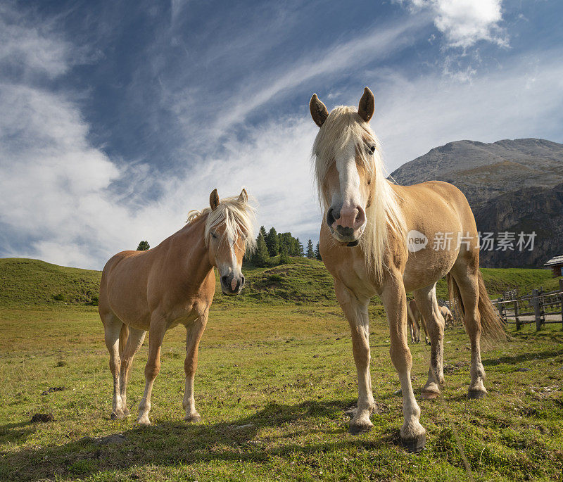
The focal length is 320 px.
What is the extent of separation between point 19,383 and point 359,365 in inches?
431

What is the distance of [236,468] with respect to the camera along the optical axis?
10.2 feet

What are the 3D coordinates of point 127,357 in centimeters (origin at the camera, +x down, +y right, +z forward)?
(222, -294, 622)

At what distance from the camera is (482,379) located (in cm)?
495

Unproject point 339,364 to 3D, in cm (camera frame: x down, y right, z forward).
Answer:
(391, 183, 1026)

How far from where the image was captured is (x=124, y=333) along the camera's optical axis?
710 cm

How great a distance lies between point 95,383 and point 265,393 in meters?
5.83

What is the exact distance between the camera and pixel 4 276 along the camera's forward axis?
5319 centimetres

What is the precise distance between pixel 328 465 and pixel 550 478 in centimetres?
181

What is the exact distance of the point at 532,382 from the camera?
215 inches

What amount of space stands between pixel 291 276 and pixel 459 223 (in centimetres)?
6186

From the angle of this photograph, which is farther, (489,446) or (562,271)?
(562,271)

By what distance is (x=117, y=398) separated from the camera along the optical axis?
19.6 ft

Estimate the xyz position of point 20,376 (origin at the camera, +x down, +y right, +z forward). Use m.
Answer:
(4.53, -8.77, 10.90)

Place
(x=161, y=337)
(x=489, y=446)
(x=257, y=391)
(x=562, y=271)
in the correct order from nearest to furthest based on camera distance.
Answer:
(x=489, y=446), (x=161, y=337), (x=257, y=391), (x=562, y=271)

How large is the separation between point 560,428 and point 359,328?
2293mm

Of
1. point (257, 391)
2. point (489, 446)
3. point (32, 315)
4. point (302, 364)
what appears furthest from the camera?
point (32, 315)

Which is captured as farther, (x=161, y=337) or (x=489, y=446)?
(x=161, y=337)

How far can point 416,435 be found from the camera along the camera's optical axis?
308 centimetres

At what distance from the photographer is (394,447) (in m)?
3.15

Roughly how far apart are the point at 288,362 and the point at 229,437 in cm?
867

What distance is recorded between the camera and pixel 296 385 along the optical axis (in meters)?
7.34

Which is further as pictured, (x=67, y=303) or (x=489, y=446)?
(x=67, y=303)
